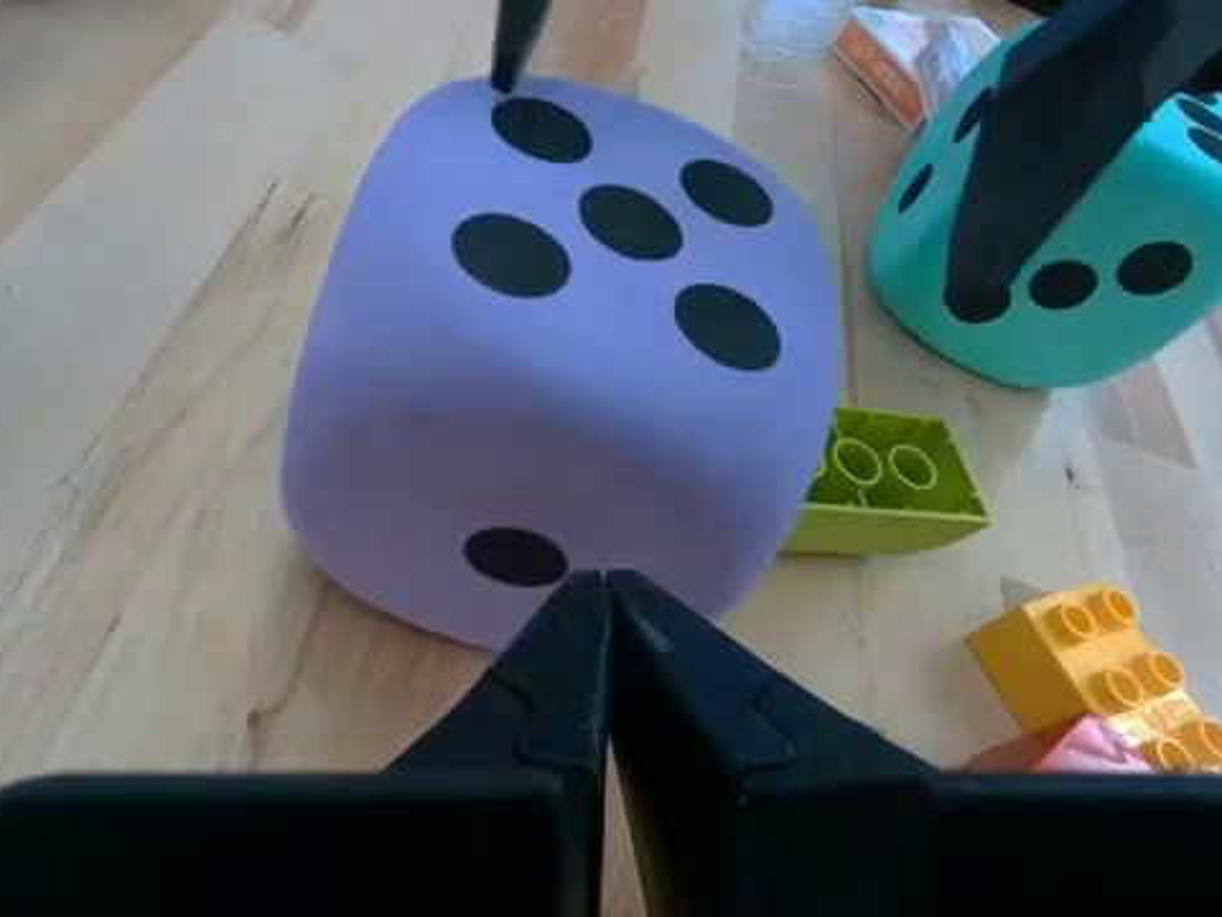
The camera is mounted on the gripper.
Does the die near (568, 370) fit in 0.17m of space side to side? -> yes
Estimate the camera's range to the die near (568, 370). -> 10.6cm
